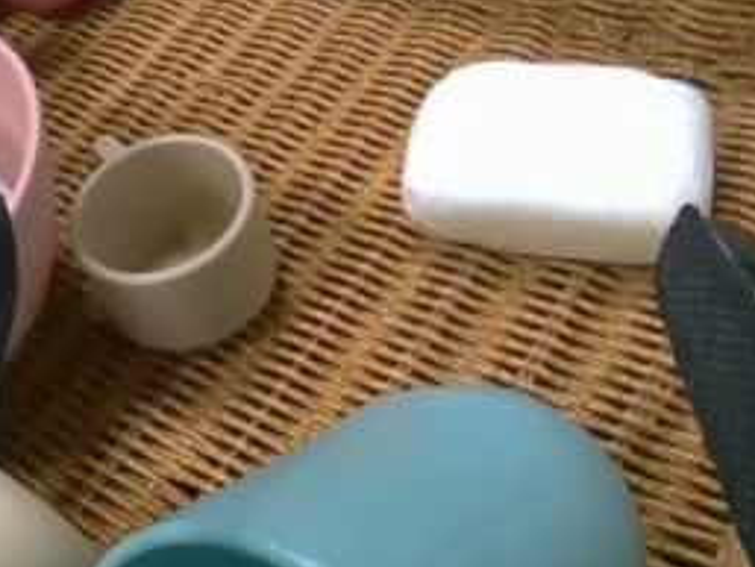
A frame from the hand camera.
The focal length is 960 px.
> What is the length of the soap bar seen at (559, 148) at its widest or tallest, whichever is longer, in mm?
83 mm
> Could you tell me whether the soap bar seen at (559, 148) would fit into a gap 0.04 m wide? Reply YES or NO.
NO
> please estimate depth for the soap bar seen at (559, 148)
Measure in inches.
10.5 in
